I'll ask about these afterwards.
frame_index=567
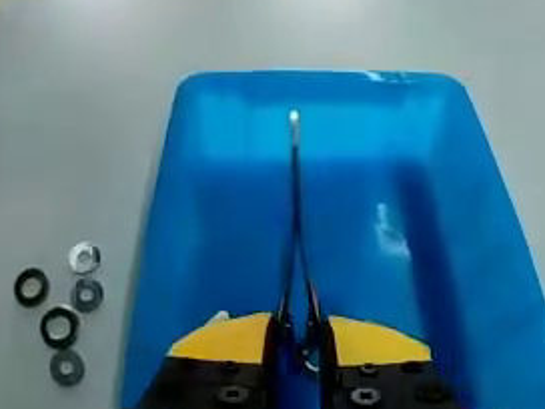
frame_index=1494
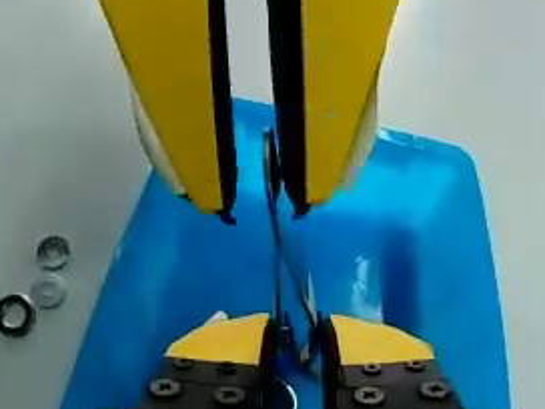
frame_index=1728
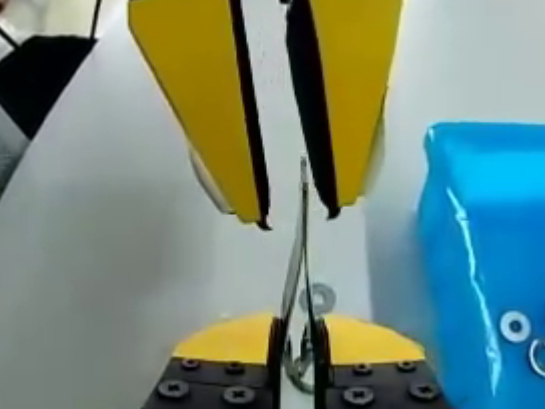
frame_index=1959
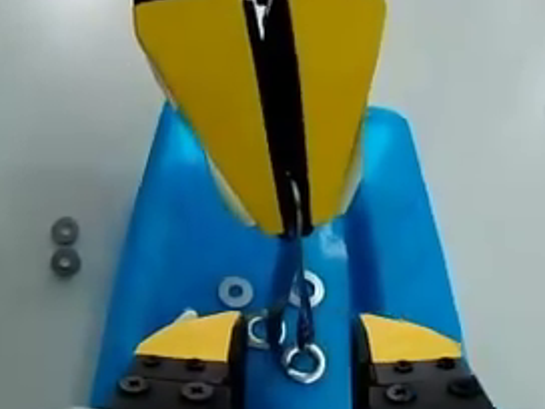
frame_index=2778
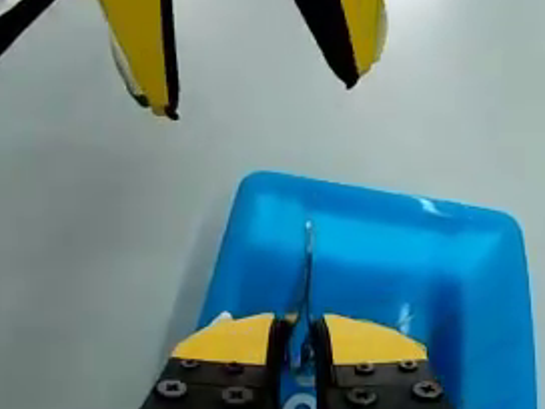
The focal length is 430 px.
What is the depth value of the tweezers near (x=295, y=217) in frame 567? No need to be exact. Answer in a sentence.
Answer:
The camera is 0.18m from the tweezers near (x=295, y=217) in frame 567.
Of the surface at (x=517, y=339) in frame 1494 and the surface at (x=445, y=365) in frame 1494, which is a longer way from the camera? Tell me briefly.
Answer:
Farther: the surface at (x=517, y=339) in frame 1494
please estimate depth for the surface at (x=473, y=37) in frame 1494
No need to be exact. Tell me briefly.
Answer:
Approximately 0.34m.
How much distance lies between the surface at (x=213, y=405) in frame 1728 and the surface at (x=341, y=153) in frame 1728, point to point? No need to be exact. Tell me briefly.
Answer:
About 0.06m, straight-line.
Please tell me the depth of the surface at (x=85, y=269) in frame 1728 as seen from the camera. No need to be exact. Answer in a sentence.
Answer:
I'd say 0.20m.
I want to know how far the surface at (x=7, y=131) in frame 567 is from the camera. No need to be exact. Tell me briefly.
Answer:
Looks like 0.22m.
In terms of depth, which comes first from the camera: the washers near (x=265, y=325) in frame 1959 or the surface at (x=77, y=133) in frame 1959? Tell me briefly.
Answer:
Going with the washers near (x=265, y=325) in frame 1959.
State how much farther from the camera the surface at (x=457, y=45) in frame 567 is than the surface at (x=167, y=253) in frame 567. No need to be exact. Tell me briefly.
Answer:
by 0.13m
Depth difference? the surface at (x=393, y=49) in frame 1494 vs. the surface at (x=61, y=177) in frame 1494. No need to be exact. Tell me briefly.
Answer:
Close to 0.11m.
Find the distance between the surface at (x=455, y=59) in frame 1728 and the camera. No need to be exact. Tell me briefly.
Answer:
Somewhere near 0.31m.
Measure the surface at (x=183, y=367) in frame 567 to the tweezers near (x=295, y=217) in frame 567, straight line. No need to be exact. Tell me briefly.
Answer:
roughly 0.11m
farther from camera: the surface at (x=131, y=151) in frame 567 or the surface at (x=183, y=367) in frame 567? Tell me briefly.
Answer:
the surface at (x=131, y=151) in frame 567
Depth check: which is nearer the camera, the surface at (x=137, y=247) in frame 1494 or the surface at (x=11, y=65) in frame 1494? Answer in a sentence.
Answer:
The surface at (x=137, y=247) in frame 1494 is the nearer one.
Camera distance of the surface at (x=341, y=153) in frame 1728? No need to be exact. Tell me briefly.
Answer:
Around 0.08m.
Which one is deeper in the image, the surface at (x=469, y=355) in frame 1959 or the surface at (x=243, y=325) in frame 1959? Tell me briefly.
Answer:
Probably the surface at (x=469, y=355) in frame 1959.
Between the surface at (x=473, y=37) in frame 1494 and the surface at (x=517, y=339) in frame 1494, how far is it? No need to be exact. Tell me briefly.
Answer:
Roughly 0.29m.
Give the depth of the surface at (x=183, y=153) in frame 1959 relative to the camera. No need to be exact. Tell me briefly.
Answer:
About 0.22m from the camera.
